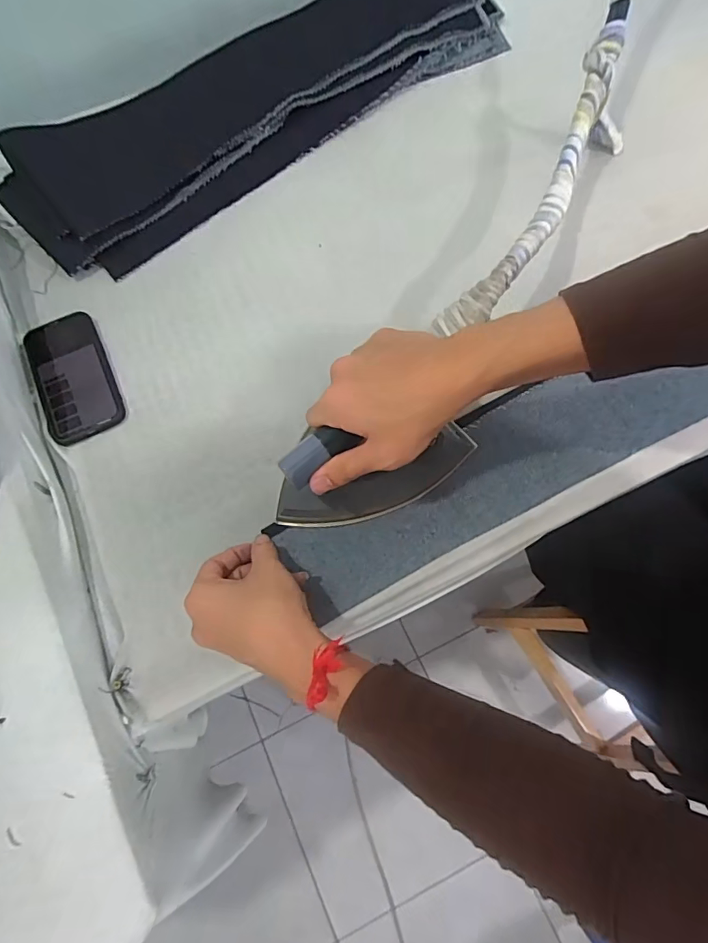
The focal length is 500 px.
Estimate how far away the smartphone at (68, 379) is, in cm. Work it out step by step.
Edges: (50, 321), (93, 437)
Actual span across the view ~ 13.3 cm
Span in the image = sqrt((93 - 50)**2 + (437 - 321)**2) = 124 px
Depth = focal length * actual span / span in the image = 500 * 13.3 / 124 = 53.6 cm
